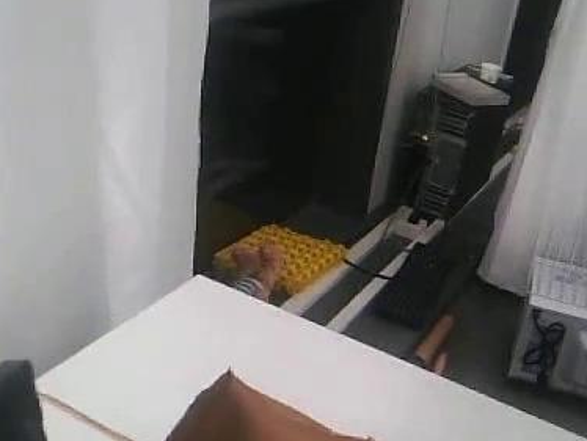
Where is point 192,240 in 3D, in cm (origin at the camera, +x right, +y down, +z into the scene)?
(-12.9, 2.6, 100.0)

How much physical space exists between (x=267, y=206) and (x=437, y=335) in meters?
0.776

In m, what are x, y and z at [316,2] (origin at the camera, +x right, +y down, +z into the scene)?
(0.061, -0.583, 2.055)

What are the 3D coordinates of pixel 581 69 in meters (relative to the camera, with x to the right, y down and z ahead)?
(0.782, -0.409, 2.060)

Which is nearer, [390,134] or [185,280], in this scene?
[185,280]

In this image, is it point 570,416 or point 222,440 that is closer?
point 222,440

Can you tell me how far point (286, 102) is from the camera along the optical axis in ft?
8.451

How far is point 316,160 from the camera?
261.5 centimetres

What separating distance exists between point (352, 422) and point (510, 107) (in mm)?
2119

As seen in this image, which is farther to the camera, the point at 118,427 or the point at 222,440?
the point at 118,427

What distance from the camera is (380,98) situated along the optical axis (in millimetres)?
2410

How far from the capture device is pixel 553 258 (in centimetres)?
222.7

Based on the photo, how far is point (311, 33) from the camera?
7.956ft

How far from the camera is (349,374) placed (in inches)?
33.54

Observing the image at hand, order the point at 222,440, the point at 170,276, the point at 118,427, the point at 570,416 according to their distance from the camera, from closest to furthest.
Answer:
the point at 222,440
the point at 118,427
the point at 170,276
the point at 570,416

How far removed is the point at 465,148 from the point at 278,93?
0.655m

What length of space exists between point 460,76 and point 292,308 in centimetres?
111.6

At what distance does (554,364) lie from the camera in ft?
6.486

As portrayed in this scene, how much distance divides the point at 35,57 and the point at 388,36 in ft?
5.667

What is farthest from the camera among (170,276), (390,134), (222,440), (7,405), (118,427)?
(390,134)

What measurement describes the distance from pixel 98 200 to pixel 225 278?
4.106 ft

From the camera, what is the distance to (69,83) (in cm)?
76.3

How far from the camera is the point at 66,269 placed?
844 mm
